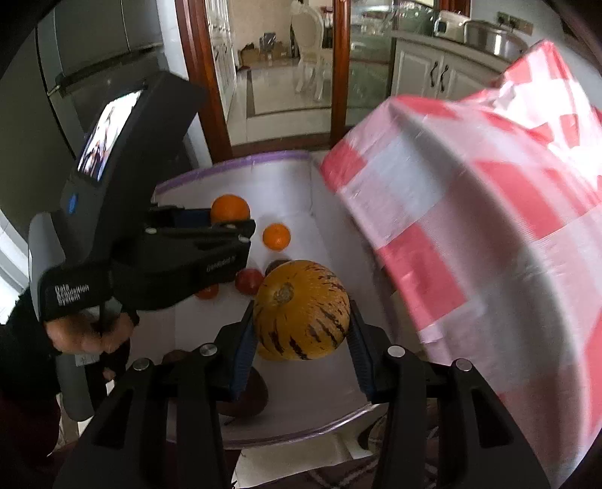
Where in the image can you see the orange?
(230, 208)

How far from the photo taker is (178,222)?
17.7 centimetres

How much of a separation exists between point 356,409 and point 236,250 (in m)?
0.135

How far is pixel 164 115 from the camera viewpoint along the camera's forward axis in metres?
0.070

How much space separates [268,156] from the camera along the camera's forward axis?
30.8cm

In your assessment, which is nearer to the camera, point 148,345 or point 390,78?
point 148,345

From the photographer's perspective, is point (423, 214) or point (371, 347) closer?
point (371, 347)

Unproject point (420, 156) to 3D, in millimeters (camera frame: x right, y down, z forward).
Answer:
(76, -61, 127)

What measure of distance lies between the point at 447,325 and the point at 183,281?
138 millimetres

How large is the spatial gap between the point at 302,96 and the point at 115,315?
8.417 feet

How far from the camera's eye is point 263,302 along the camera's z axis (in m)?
0.100

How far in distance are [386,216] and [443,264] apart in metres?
0.049

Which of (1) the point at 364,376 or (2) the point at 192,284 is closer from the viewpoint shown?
(1) the point at 364,376

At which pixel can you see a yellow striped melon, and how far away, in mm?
(301, 310), 93 mm

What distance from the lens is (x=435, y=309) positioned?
0.374 feet

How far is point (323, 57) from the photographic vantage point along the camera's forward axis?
5.416 ft

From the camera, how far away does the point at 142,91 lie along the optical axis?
2.55 inches

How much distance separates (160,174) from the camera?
8.1 cm

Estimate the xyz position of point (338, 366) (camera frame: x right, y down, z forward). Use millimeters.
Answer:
(43, 139, 249)
